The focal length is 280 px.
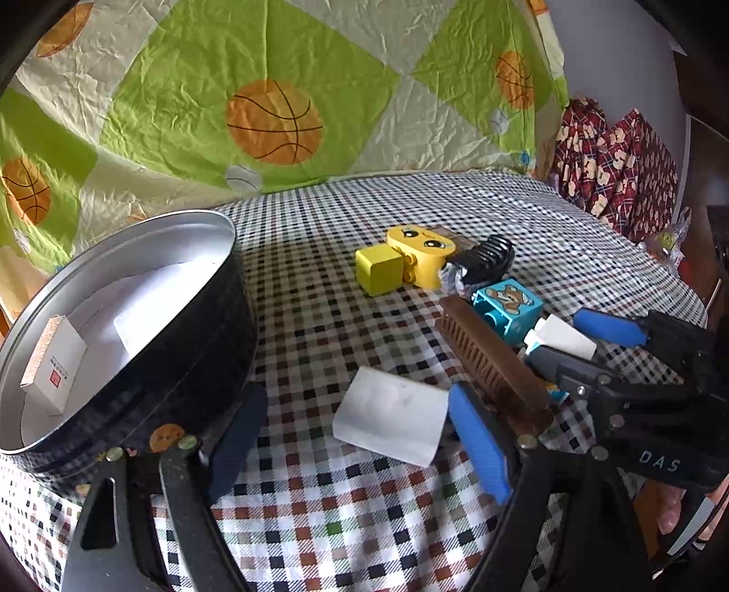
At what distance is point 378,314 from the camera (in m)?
0.20

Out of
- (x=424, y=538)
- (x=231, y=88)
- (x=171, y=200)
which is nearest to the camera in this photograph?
(x=424, y=538)

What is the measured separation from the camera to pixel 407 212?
0.35 m

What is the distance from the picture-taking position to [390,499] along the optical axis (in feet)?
0.34

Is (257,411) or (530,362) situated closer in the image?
(257,411)

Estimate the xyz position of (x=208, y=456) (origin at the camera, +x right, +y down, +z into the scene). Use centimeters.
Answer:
(-4.3, 4.3, 6.6)

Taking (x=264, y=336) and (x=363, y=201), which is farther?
(x=363, y=201)

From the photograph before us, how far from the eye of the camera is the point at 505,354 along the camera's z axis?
0.431ft

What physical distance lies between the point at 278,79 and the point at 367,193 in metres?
0.25

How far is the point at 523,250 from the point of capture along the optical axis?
270 mm

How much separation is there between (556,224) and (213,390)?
47.5cm

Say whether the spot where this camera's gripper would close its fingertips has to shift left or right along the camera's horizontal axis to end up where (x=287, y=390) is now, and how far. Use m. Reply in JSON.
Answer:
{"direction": "left", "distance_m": 0.038}

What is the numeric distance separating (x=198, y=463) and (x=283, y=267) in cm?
20.7

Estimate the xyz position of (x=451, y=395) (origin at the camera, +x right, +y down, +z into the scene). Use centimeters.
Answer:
(4.1, 3.7, 11.2)

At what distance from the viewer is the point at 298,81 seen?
1.053 ft

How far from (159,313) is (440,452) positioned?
0.785ft

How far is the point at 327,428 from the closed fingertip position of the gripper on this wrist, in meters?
0.03

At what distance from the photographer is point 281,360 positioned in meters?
0.17

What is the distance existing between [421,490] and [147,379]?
0.12 m

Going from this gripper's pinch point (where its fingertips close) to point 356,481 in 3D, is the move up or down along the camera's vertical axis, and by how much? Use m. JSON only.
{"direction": "down", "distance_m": 0.042}

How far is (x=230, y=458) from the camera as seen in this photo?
0.07 m

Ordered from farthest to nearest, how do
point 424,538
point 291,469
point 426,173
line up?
1. point 426,173
2. point 291,469
3. point 424,538

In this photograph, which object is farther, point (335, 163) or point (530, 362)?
point (335, 163)

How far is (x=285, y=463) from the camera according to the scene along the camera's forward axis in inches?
4.57

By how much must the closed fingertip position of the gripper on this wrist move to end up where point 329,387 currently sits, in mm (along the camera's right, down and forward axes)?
(-15, 8, 20)

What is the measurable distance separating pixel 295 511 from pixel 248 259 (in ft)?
0.78

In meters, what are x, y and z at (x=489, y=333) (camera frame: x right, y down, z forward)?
(0.075, 0.012, 0.144)
